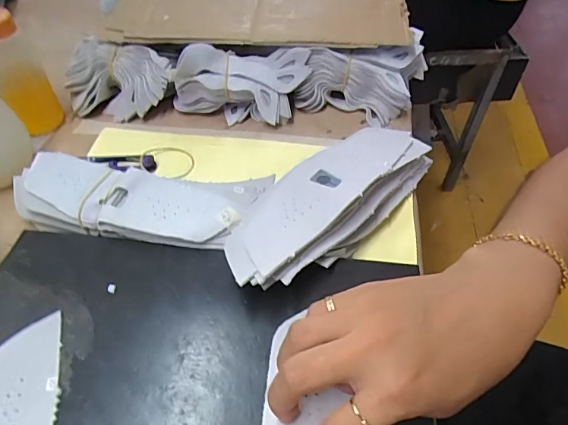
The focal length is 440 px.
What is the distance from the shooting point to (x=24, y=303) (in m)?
0.298

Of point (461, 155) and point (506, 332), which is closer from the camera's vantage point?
point (506, 332)

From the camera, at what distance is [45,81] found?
433 mm

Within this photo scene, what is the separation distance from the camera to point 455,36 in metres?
1.009

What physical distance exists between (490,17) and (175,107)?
2.824ft

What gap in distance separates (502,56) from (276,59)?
865 millimetres

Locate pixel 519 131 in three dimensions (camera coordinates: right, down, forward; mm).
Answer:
(875, -300, 1619)

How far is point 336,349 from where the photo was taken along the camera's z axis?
221 millimetres

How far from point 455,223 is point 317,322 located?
47.30 inches

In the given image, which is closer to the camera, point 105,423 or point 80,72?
point 105,423

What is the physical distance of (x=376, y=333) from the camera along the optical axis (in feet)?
0.727

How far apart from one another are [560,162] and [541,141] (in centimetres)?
150.8

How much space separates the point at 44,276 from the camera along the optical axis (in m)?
0.311

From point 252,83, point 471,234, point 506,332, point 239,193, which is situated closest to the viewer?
point 506,332

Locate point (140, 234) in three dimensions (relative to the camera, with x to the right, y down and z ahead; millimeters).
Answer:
(-109, 17, 331)

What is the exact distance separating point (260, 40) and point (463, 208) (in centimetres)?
108.6

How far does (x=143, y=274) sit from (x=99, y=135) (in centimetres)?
20.0

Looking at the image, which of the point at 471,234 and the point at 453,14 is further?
the point at 471,234

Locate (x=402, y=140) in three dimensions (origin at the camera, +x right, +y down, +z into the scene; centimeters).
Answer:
(10.9, -6.6, 40.2)

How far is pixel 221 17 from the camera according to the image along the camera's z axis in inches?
18.56

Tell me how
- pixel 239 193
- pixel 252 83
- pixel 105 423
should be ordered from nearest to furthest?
1. pixel 105 423
2. pixel 239 193
3. pixel 252 83

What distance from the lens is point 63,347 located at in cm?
27.9

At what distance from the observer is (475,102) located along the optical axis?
117.7 cm
